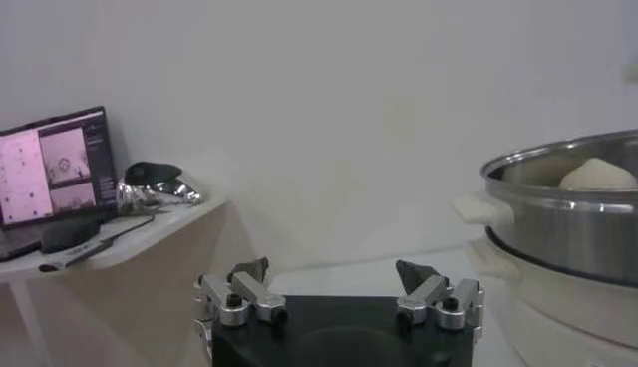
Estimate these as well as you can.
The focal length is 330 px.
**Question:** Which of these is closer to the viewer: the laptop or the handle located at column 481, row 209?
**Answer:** the handle

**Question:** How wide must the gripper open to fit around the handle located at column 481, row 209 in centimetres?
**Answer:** 5.2cm

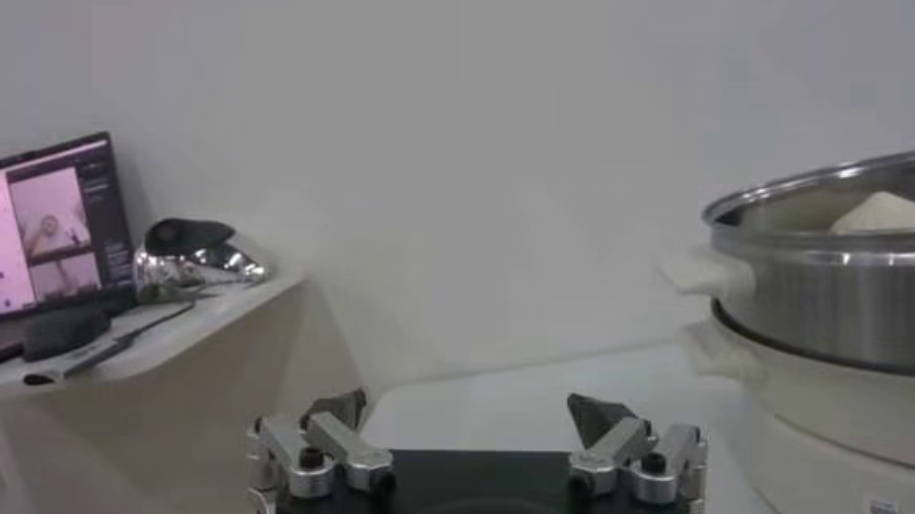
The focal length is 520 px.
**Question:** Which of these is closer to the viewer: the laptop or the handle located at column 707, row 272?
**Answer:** the handle

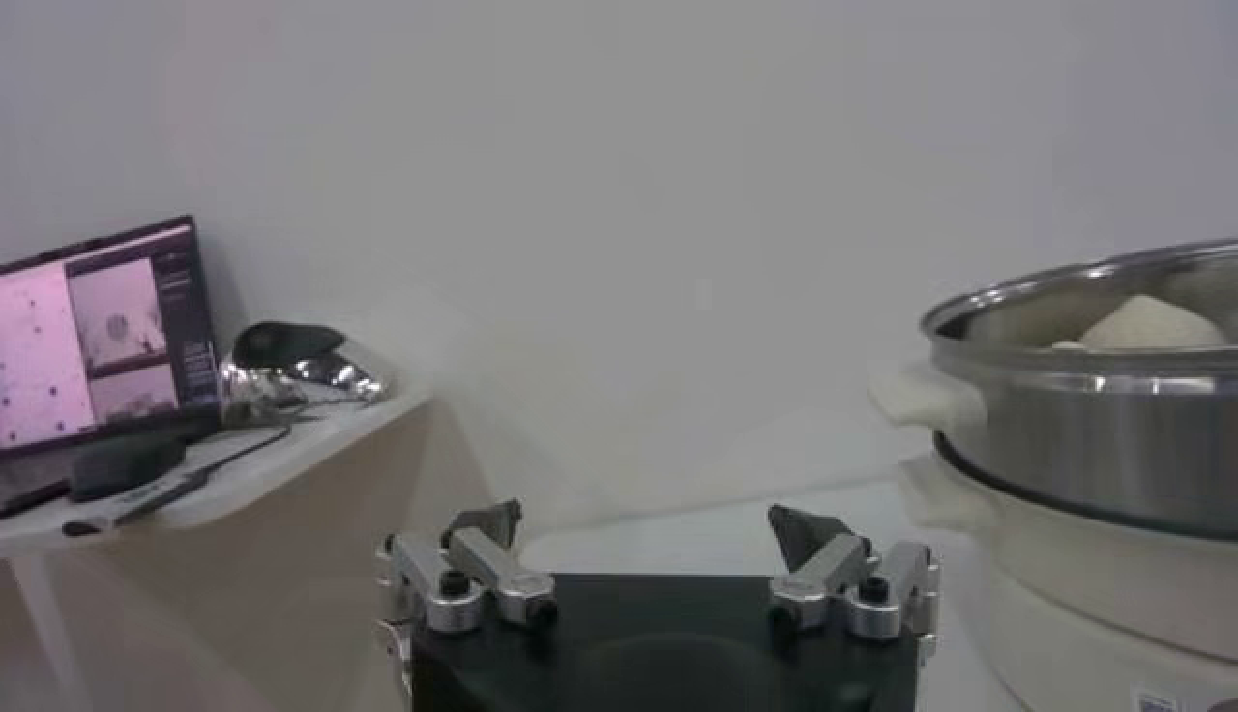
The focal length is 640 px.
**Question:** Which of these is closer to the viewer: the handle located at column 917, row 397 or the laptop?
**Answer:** the handle

